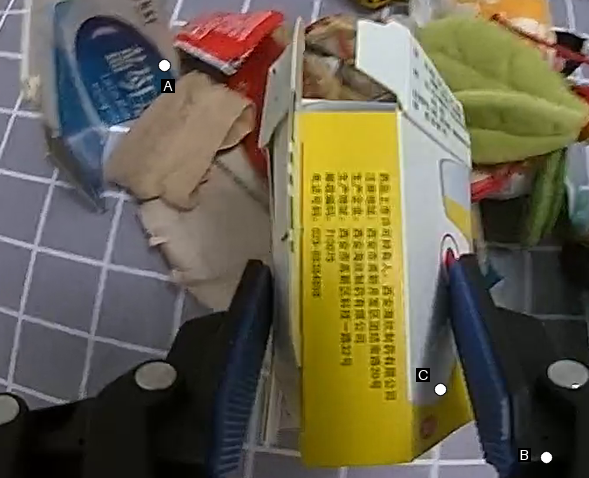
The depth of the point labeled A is 8.7in.
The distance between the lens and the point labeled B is 2.6in.
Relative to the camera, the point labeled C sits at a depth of 4.3in.
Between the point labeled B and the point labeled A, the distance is 8.3in.
